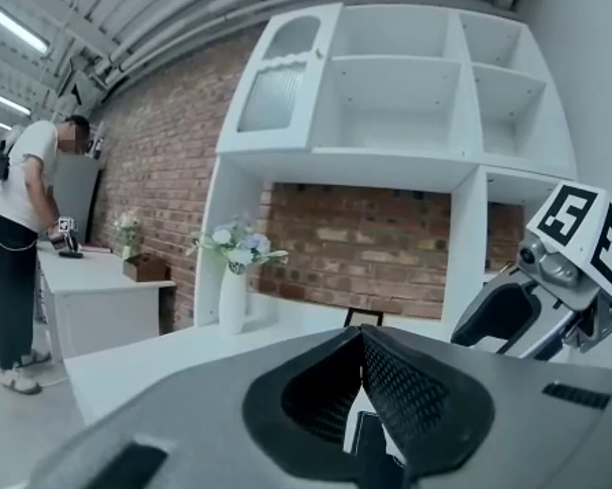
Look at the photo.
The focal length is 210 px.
Going straight from the surface at x=204, y=348 to the surface at x=364, y=130 covers 80.8cm.
The z-distance from the camera to the surface at x=204, y=348 is 46.7cm.
The surface at x=471, y=76 has a depth from the camera of 31.6cm.
The surface at x=399, y=289 lies at a distance from the surface at x=284, y=137 of about 58.2cm.
Looking through the camera, the surface at x=516, y=339 is about 11.1cm away.
The surface at x=399, y=289 appears at a camera distance of 64.4cm.
The vector from the surface at x=516, y=339 to the surface at x=393, y=310 has a length of 56.8cm.
The scene depth at the surface at x=284, y=137 is 47.3cm.
